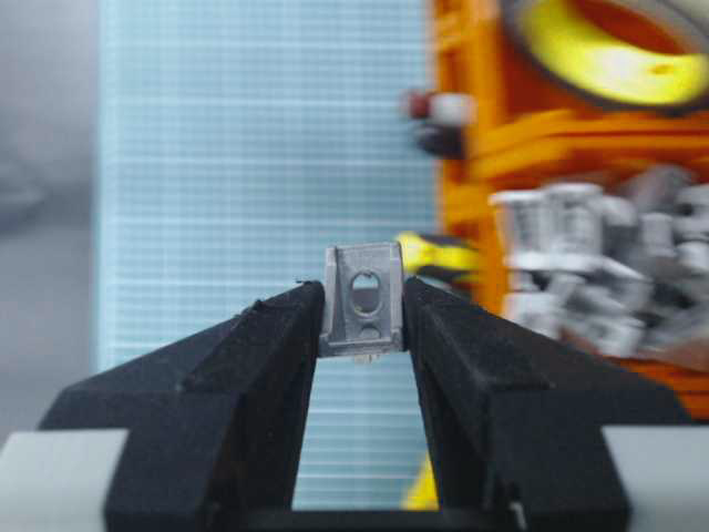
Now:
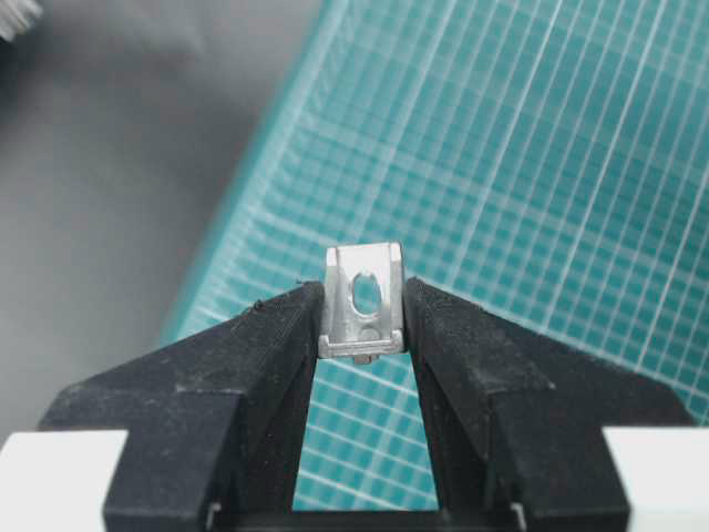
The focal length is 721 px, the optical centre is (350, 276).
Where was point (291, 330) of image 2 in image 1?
on the gripper
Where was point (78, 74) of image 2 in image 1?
out of view
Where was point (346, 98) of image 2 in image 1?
[141, 189]
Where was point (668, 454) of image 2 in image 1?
on the gripper
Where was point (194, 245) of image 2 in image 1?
[92, 299]
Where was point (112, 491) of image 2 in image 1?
on the gripper
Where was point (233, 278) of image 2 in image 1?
[115, 308]
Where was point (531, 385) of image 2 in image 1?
on the gripper
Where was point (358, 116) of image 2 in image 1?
[151, 197]
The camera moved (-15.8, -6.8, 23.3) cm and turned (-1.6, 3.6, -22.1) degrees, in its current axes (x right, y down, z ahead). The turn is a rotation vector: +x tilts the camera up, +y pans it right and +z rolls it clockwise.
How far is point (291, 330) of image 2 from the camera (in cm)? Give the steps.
In image 1: it moves with the camera, so can't triangulate
Estimated depth: about 11.7 cm
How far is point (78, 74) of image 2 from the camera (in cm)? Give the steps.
In image 1: out of view, so can't triangulate
Estimated depth: about 32.1 cm
